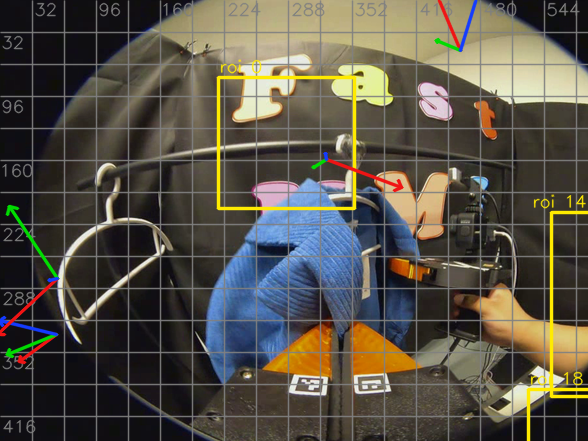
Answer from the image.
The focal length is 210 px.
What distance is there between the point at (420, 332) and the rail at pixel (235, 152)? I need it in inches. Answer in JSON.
{"value_in": 42.6}

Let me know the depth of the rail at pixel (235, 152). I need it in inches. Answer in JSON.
{"value_in": 9.3}

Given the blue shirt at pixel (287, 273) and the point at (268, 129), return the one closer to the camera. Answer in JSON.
{"value": "blue shirt at pixel (287, 273)"}

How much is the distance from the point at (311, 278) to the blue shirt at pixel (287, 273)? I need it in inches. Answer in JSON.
{"value_in": 0.5}

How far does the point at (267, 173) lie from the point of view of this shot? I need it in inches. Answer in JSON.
{"value_in": 25.2}

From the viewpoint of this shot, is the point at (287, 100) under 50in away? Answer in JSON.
{"value": true}

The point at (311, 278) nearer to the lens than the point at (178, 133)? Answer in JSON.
{"value": true}

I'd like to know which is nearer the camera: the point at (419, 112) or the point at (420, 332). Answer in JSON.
{"value": "point at (419, 112)"}

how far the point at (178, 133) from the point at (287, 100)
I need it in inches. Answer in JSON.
{"value_in": 15.7}

